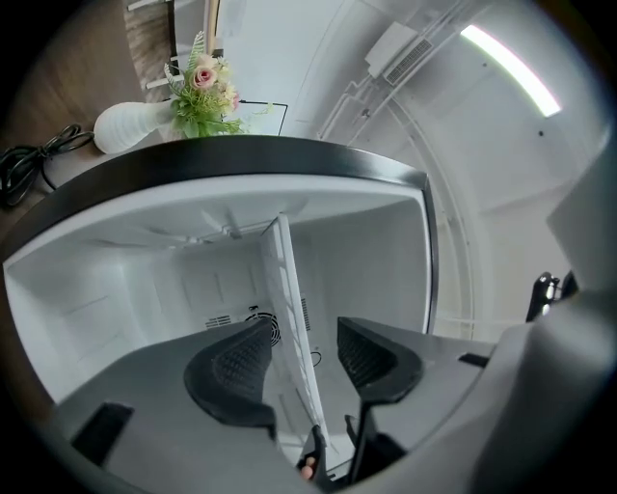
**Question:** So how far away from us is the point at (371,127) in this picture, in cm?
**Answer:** 239.8 cm

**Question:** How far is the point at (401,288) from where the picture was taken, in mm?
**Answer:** 131 mm

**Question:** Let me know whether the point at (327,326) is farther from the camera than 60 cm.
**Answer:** no

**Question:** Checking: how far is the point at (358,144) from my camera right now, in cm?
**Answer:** 287.9 cm

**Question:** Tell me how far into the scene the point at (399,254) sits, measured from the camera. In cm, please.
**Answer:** 12.8 cm

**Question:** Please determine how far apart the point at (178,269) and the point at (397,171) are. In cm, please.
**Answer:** 32.8 cm

